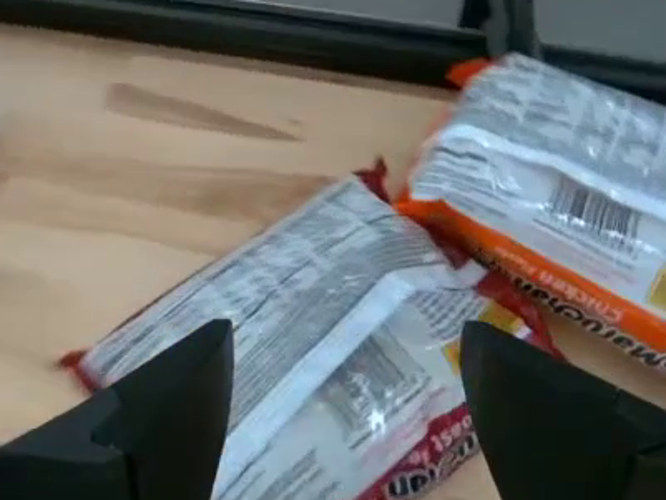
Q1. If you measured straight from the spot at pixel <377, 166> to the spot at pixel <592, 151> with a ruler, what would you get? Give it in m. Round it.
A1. around 0.09 metres

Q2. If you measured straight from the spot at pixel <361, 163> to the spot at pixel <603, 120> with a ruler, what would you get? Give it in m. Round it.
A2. around 0.10 metres

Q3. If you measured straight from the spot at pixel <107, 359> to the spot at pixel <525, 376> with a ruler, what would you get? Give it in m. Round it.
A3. around 0.16 metres

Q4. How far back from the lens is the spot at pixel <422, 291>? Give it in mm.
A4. around 197 millimetres

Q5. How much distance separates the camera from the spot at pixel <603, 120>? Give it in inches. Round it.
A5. around 8 inches

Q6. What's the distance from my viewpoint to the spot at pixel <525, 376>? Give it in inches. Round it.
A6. around 3 inches

